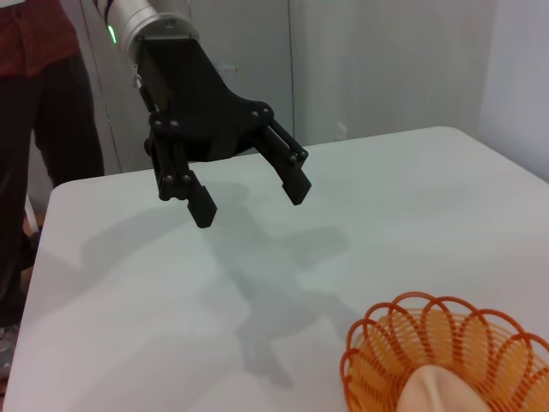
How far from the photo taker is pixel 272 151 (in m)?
0.357

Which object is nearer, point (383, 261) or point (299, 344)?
point (299, 344)

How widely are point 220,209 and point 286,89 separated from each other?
1.476 m

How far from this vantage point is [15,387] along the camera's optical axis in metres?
0.401

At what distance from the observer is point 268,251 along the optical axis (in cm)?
54.9

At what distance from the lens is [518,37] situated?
27.50 inches

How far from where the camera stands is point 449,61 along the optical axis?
964 millimetres

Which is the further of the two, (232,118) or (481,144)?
(481,144)

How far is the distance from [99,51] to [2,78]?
74.2 centimetres

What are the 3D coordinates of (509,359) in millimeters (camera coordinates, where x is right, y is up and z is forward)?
(158, -105, 363)

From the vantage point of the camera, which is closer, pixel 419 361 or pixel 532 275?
pixel 419 361

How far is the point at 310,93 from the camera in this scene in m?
1.881

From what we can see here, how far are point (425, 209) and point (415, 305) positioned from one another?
0.180 metres

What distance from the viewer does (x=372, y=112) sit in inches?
53.35

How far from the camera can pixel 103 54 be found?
1728mm

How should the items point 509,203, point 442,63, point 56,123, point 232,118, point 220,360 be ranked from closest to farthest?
point 232,118 → point 220,360 → point 509,203 → point 442,63 → point 56,123

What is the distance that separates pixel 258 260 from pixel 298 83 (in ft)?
5.198

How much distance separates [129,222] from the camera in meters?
0.608

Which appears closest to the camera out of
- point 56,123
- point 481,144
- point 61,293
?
point 61,293

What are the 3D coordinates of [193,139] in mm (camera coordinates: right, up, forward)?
(-54, 42, 323)

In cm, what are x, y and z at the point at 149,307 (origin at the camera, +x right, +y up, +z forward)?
(-11.9, -9.1, 47.7)

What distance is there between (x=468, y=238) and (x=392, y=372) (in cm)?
24.2

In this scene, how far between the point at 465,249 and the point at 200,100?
34.0 cm
